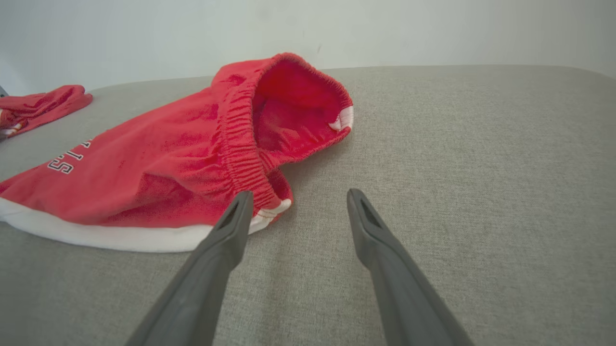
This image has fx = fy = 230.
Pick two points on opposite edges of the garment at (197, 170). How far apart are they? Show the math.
Physical span ~ 27.4 cm
Endpoints: (62, 241), (347, 93)
Apparent span = sqrt((347 - 62)**2 + (241 - 93)**2) = 321 px
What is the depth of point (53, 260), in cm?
18.0
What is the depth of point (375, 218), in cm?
9.2
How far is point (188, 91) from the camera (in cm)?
36.3
